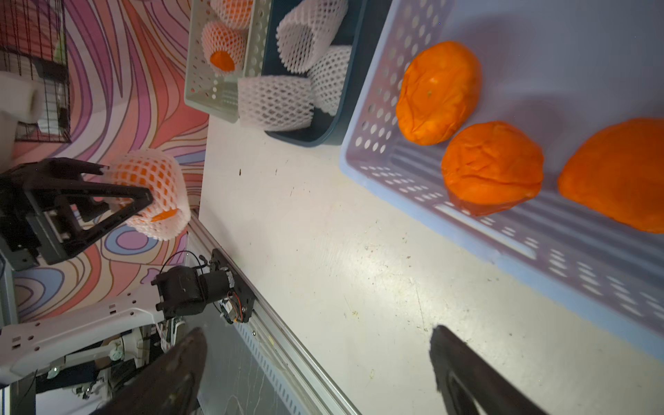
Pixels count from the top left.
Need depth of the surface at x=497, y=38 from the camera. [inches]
8.1
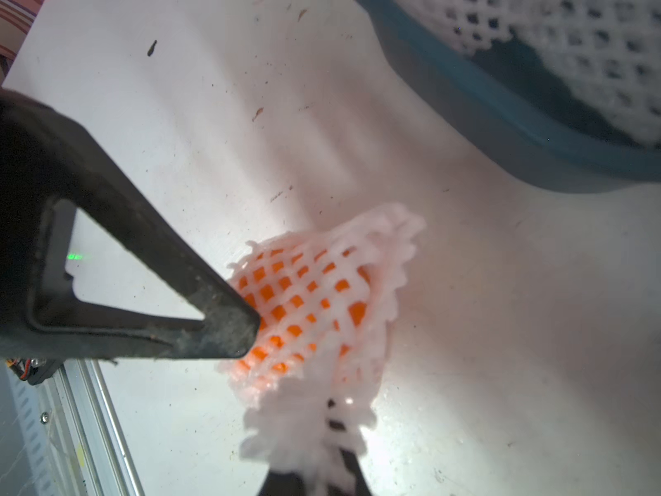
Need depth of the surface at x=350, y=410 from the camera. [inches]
3.4
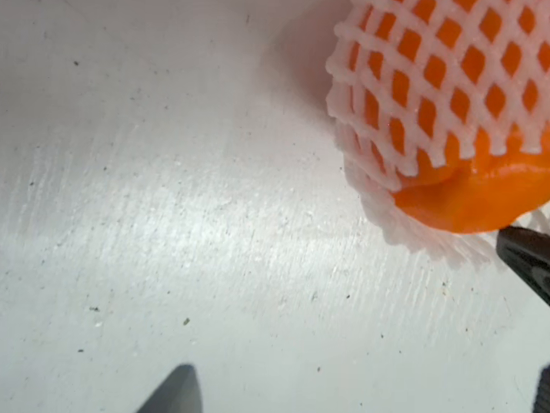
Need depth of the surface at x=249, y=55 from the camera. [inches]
6.1
